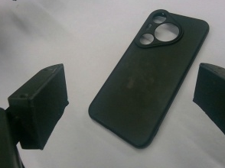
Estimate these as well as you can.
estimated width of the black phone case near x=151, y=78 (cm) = 7.5
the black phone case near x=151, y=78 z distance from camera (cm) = 17.8
